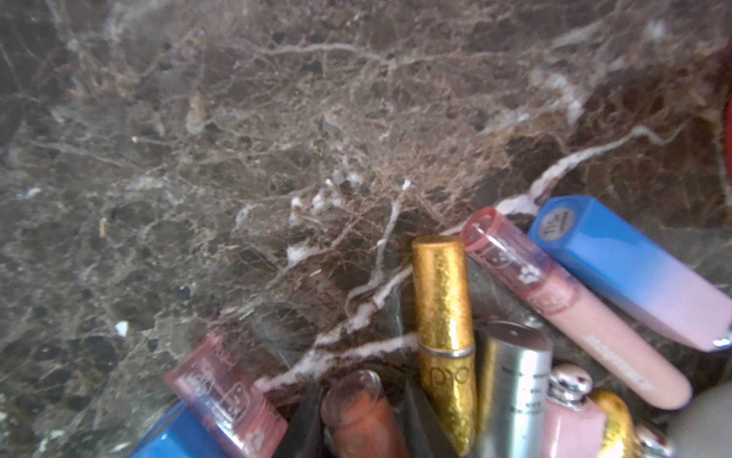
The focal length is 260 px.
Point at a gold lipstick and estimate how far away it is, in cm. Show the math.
Position in the image: (440, 274)
Endpoints: (420, 347), (474, 344)
Apparent span = √((474 − 420)² + (347 − 344)²) = 54 px
Physical span ≈ 1.8 cm
Distance from the camera = focal length × physical span / apparent span = 260 × 1.8 / 54 = 8.7 cm
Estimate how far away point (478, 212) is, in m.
0.095
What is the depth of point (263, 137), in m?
0.091
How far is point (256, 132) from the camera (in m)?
0.090
